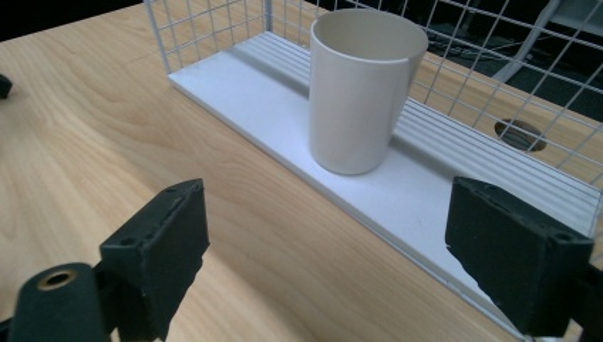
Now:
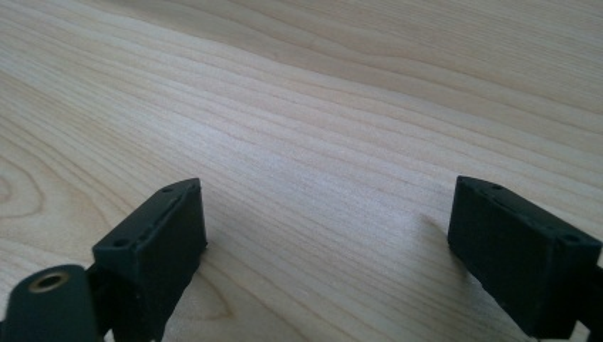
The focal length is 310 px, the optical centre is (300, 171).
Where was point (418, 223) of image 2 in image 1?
out of view
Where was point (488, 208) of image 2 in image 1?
on the gripper
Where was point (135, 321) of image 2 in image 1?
on the gripper
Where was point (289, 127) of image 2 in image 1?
out of view
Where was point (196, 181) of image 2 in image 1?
on the gripper
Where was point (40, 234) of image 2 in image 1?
out of view
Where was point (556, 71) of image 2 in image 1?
out of view
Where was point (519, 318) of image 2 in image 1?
on the gripper
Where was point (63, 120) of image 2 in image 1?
out of view
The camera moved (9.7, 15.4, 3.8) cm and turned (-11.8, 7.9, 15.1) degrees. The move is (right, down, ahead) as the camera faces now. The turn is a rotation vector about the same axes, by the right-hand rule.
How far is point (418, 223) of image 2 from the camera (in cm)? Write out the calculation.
Same point in image 1: out of view, so can't triangulate
Depth ~ 10.6 cm
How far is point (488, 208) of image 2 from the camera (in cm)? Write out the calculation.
Same point in image 1: it moves with the camera, so can't triangulate
Depth ~ 7.5 cm
